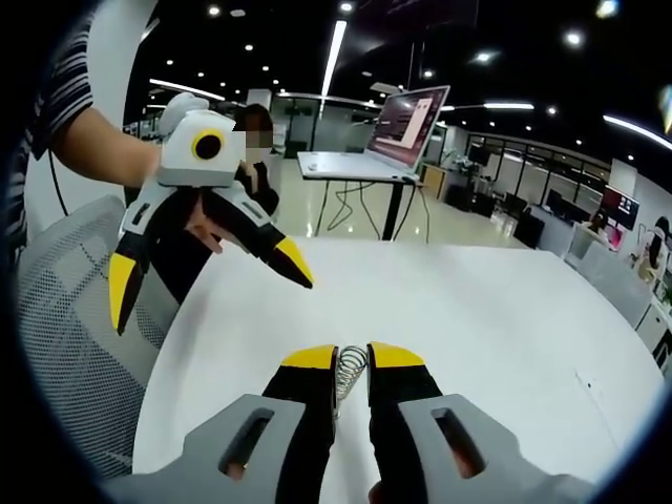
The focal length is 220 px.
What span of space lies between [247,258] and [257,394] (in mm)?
251

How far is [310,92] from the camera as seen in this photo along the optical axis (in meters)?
4.818

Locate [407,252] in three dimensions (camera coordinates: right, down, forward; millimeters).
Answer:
(140, 9, 473)

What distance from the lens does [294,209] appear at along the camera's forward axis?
301.0 cm

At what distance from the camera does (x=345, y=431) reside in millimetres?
144

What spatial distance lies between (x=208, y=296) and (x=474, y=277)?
486 millimetres

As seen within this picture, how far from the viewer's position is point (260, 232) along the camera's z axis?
18.6 cm

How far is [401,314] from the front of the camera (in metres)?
0.294

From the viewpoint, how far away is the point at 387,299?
0.321 metres

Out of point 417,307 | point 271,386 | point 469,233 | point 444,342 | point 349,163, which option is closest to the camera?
point 271,386

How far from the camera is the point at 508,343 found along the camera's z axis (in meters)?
0.244

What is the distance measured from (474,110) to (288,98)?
16.161 ft

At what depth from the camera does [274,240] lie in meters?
0.188

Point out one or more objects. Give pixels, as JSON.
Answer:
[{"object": "small metal spring", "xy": [352, 372]}]

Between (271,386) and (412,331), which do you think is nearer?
(271,386)

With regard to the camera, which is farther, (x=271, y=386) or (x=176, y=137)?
(x=176, y=137)

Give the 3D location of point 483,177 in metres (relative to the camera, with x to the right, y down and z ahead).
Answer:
(3.436, -1.740, 4.507)

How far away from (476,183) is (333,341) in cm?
562.1
